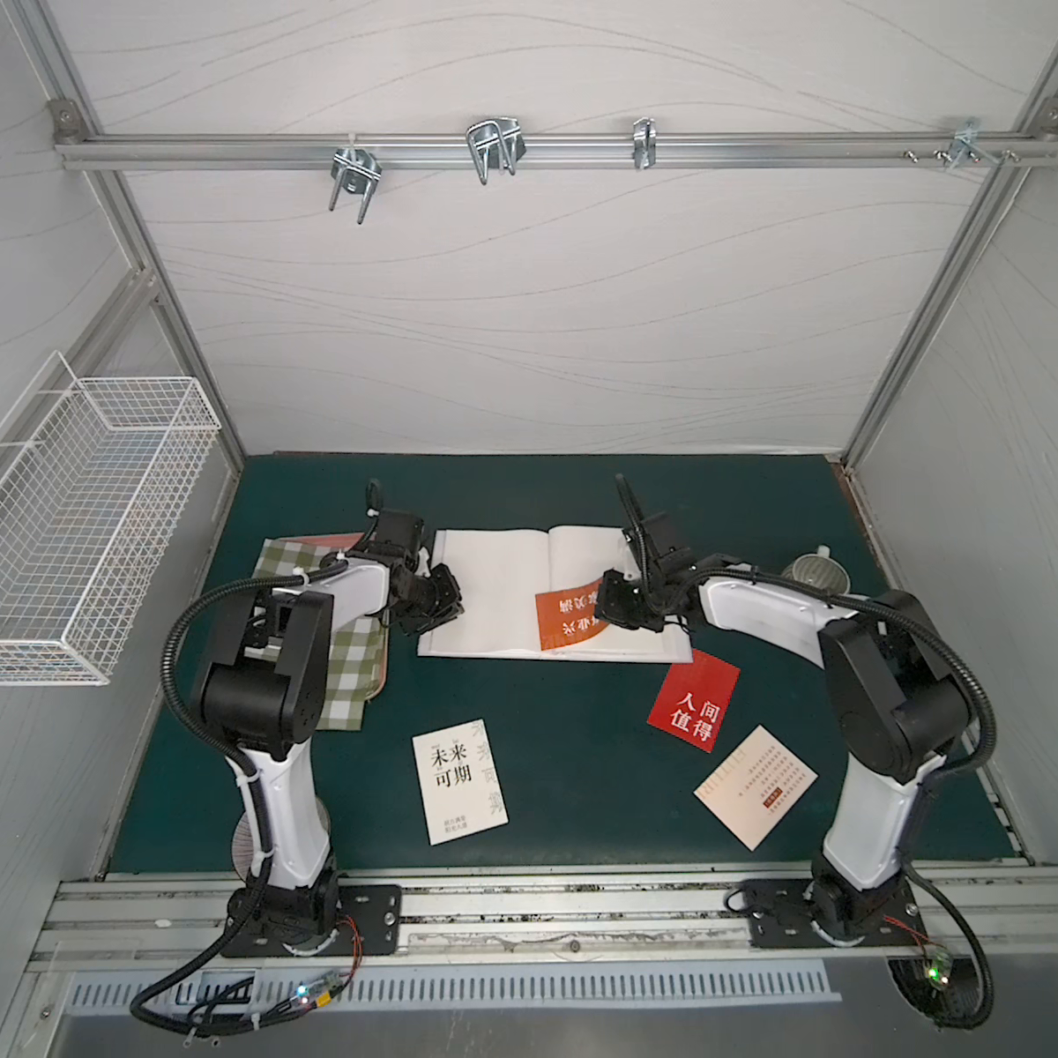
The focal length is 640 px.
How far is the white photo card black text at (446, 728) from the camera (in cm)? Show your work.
Edge pixels: (411, 738), (482, 718)
Real size ≈ 10.1 cm
Size in the image = sqrt((482 - 411)^2 + (738 - 718)^2) = 74 px
Distance = focal length * real size / size in the image = 640 * 10.1 / 74 = 87.4 cm
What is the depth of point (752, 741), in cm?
89.4
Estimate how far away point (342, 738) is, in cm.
89.8
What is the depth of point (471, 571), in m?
1.06
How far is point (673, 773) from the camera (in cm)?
86.2
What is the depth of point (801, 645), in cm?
57.7
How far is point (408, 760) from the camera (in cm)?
87.5
